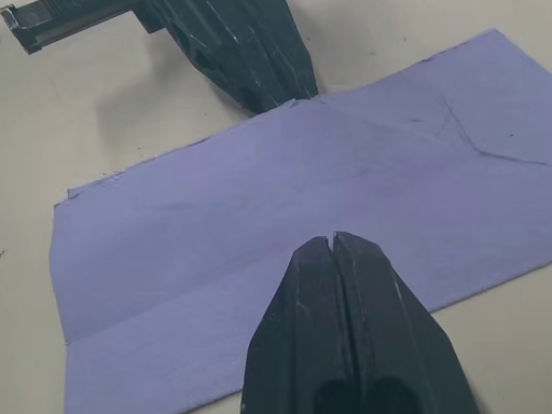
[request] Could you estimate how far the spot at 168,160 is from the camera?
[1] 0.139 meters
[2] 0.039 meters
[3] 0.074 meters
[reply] 1
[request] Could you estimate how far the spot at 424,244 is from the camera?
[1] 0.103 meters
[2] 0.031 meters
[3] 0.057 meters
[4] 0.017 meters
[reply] 1
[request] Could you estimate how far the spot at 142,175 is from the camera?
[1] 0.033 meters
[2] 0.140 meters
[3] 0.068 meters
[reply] 2
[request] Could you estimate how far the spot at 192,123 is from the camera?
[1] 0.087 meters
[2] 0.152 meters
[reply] 2
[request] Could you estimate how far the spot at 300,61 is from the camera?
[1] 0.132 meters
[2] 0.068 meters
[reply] 1
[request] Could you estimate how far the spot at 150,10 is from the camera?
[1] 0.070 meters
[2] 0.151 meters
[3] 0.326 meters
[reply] 2
